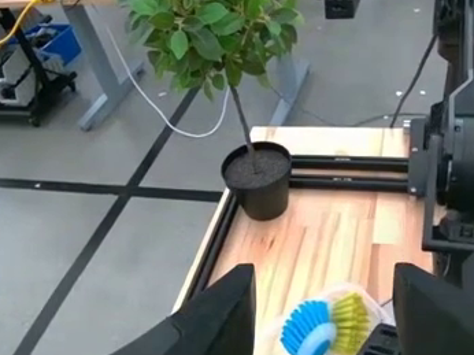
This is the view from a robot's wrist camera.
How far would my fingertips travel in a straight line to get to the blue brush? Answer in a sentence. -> Measured from the fingertips, the blue brush is 14.0 inches away.
